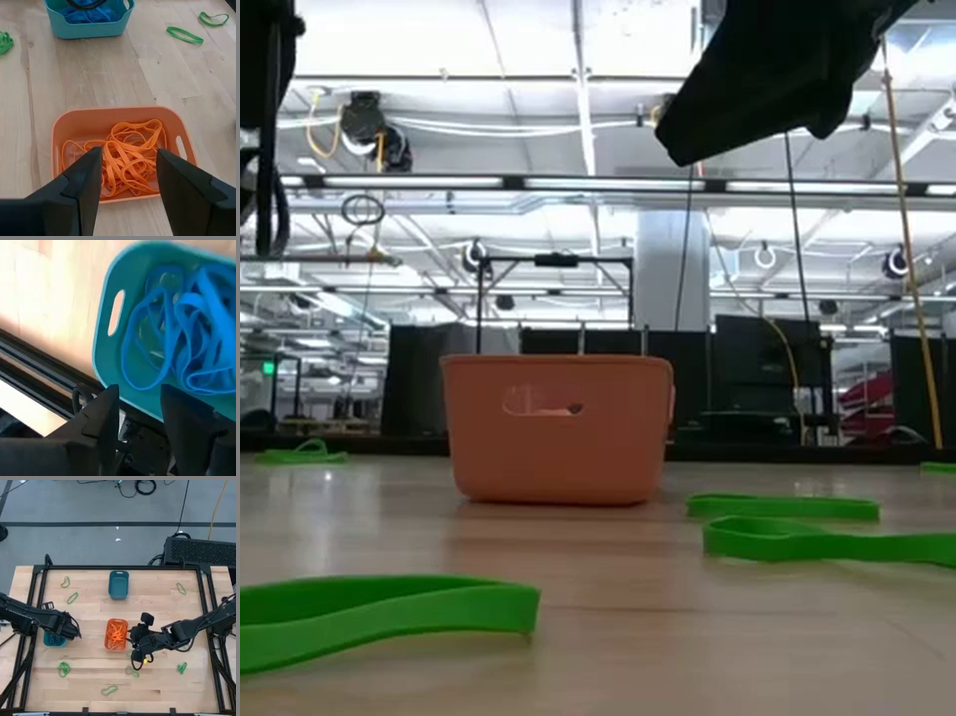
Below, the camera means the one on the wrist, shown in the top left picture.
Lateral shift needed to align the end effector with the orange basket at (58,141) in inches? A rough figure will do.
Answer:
For the orange basket at (58,141): 3 inches to the left.
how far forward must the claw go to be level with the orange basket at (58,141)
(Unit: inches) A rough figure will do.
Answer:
Around 5 inches to go.
